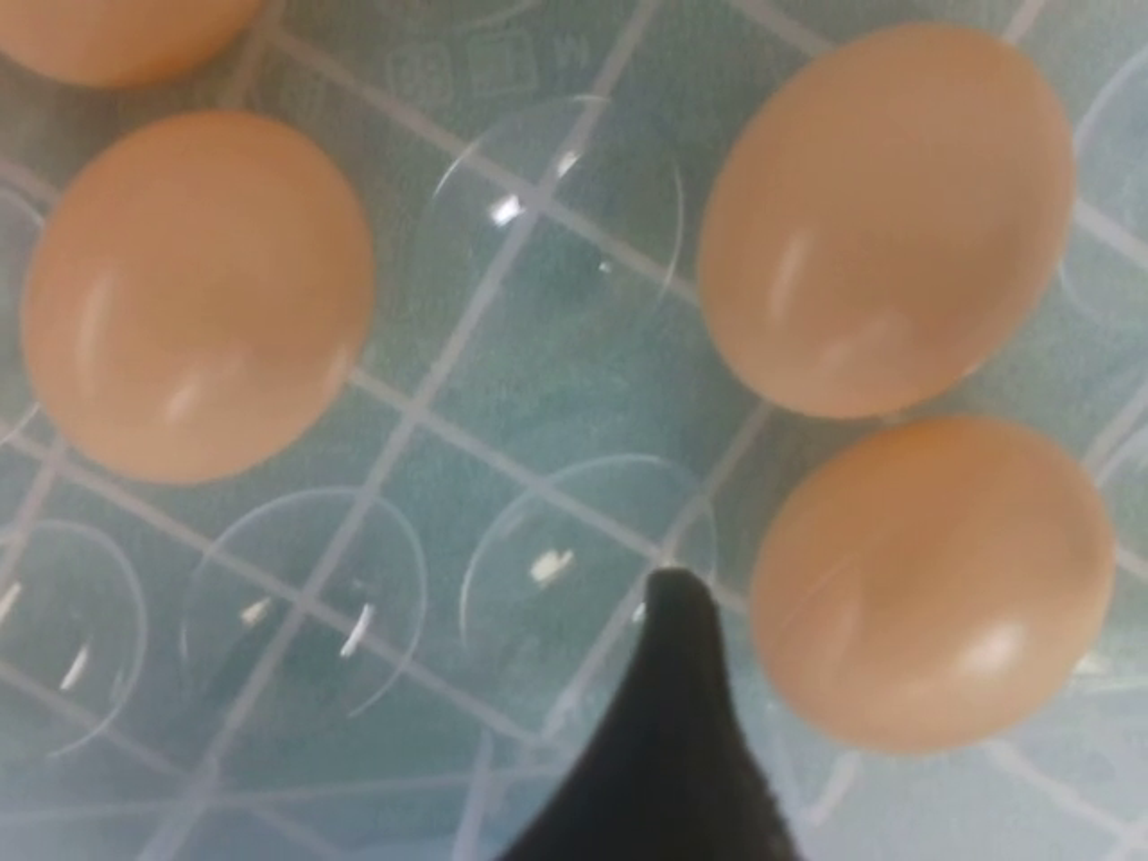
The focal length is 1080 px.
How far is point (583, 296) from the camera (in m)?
0.171
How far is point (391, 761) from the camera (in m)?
0.192
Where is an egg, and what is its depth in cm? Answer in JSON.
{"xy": [890, 207], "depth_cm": 12.7}
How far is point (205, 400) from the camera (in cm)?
13.8
